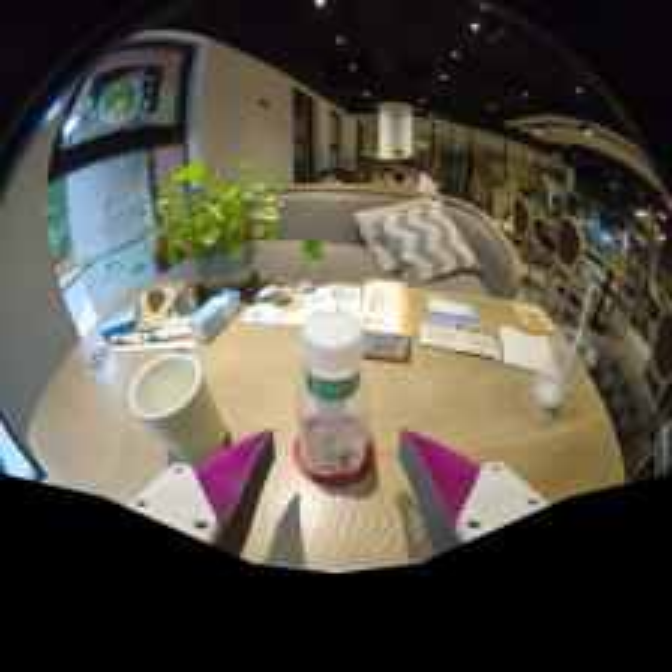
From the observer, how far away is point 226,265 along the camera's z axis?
0.461 m

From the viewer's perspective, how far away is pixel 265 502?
21.2cm

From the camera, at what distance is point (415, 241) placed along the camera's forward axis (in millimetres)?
1073

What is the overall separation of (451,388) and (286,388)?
0.225m

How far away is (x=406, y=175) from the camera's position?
6.795ft

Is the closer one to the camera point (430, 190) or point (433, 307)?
point (433, 307)

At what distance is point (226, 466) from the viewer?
4.16 inches

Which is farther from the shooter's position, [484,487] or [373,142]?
[373,142]

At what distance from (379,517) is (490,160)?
21.739 feet

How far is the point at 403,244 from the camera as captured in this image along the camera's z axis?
1085mm

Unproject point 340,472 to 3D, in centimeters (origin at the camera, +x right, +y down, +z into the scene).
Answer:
(0.4, 13.3, 23.1)

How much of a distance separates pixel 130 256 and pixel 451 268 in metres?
1.688

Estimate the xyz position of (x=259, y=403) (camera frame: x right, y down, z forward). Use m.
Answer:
(-0.097, 0.086, 0.314)

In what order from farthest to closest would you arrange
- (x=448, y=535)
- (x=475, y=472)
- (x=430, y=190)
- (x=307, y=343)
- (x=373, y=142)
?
(x=373, y=142), (x=430, y=190), (x=307, y=343), (x=475, y=472), (x=448, y=535)

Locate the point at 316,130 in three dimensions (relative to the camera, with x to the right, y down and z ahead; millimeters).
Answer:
(-335, -3421, 3370)

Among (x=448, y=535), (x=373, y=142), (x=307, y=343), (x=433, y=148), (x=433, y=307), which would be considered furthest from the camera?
(x=373, y=142)

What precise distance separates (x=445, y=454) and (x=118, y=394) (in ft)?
1.466

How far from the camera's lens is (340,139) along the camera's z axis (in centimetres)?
453.2

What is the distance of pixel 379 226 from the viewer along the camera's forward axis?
3.778ft

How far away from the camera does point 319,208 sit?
131.8 centimetres

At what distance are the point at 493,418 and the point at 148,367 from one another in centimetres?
41.8

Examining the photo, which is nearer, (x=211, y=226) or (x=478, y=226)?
(x=211, y=226)

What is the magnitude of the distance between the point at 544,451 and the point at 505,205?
3.782 metres
